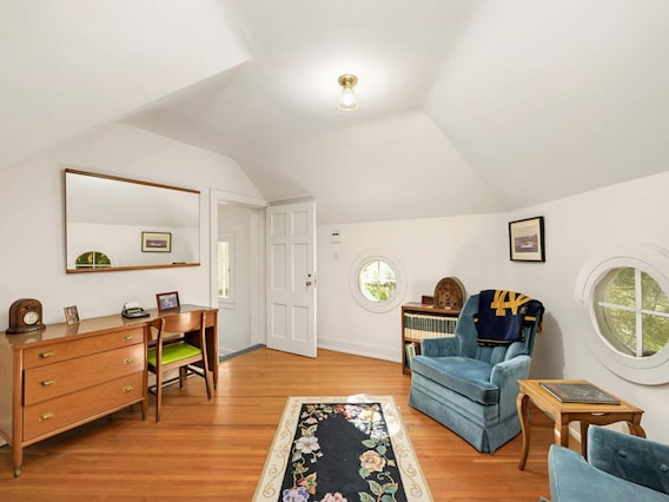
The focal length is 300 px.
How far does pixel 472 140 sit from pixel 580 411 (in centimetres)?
188

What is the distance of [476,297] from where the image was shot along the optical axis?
2.71 metres

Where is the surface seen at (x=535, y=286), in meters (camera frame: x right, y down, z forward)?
(1.77, 0.32, 2.60)

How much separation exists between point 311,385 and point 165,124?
2796 millimetres

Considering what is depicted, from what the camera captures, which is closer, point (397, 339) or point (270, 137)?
point (270, 137)

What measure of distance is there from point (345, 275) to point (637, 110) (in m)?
3.14

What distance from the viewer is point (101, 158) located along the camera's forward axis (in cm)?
257

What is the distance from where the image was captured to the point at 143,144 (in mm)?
2854

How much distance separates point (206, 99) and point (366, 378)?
9.54ft

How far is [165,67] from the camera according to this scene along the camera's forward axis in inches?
64.8

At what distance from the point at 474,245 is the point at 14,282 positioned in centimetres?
395

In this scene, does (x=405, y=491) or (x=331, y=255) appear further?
(x=331, y=255)

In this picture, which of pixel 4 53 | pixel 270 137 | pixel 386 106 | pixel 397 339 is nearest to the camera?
pixel 4 53

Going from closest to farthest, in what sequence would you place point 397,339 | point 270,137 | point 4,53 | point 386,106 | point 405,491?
point 4,53, point 405,491, point 386,106, point 270,137, point 397,339

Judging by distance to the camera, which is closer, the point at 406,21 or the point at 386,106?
the point at 406,21

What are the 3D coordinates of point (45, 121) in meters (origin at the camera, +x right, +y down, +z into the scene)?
(-1.52, -0.68, 1.60)

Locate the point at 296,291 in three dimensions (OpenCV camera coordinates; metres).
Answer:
(-0.49, 0.52, 3.85)

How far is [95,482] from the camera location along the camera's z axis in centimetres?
171

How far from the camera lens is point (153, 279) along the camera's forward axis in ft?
9.51

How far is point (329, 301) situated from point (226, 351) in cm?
193

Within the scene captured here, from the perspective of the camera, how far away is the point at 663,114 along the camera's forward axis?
1286 millimetres

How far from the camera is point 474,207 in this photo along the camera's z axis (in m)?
3.16

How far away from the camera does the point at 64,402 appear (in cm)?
193
